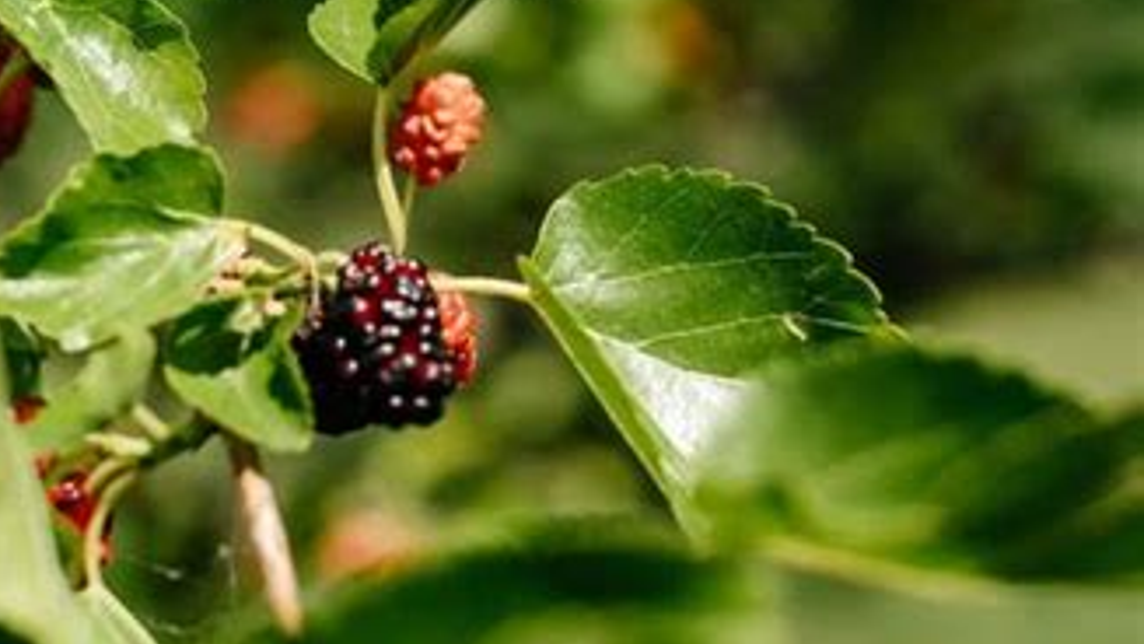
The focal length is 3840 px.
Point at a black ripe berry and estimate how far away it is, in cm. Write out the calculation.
Pixel: (376, 348)
Edges: (376, 425), (379, 246)
Apparent size = √((379 - 376)² + (425 - 246)²) = 179 px
True size ≈ 2.0 cm
Distance = focal length · true size / apparent size = 3840 · 2.0 / 179 = 42.9 cm
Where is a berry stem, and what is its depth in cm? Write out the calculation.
Pixel: (386, 173)
Edges: (376, 96), (397, 250)
Apparent size = √((397 - 376)² + (250 - 96)²) = 155 px
True size ≈ 1.8 cm
Distance = focal length · true size / apparent size = 3840 · 1.8 / 155 = 44.6 cm
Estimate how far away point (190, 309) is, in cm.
42.9
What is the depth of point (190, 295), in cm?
42.0
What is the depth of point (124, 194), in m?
0.426
